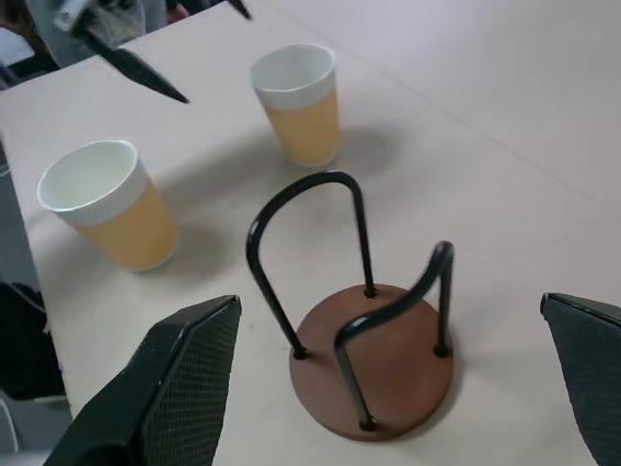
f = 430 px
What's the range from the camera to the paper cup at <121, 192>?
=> I'd say 288 millimeters.
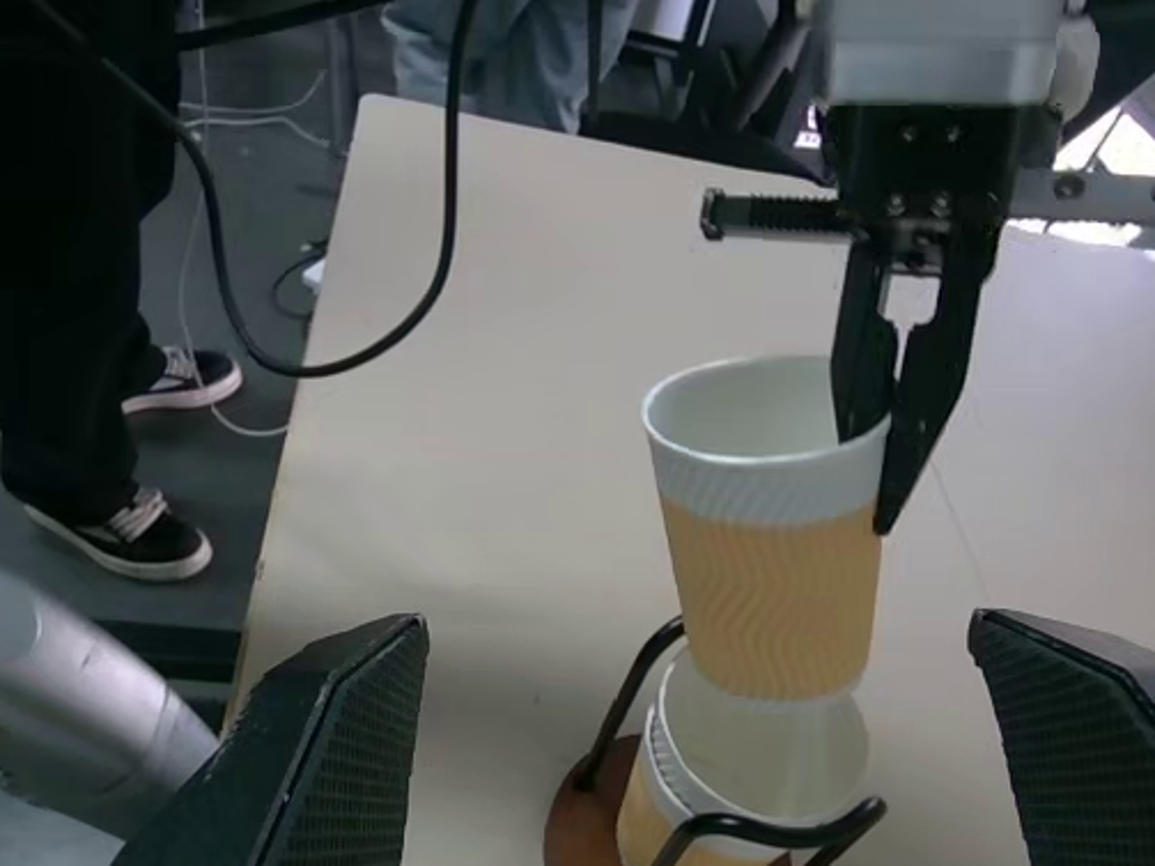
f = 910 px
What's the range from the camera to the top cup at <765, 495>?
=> I'd say 219 millimeters.
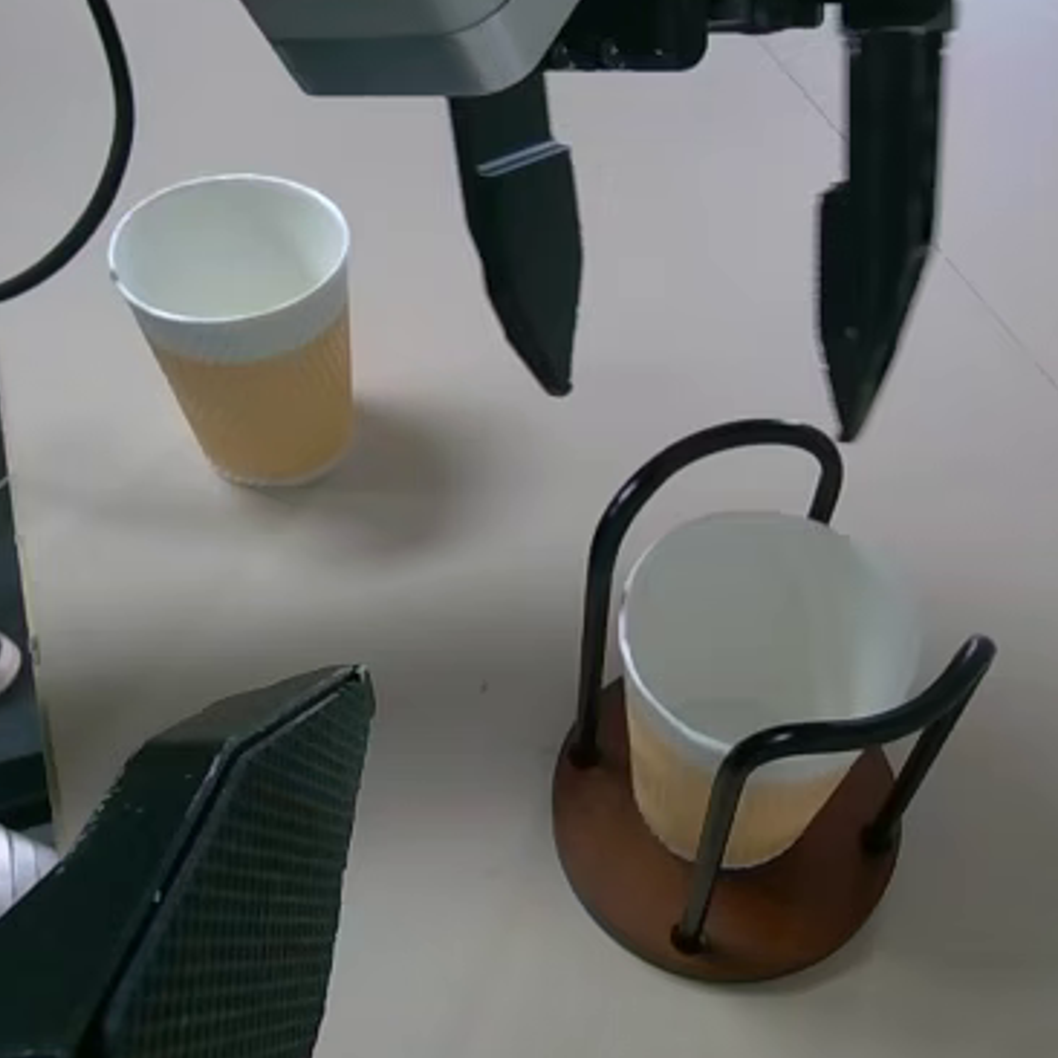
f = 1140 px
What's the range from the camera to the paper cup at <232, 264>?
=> I'd say 379 millimeters.
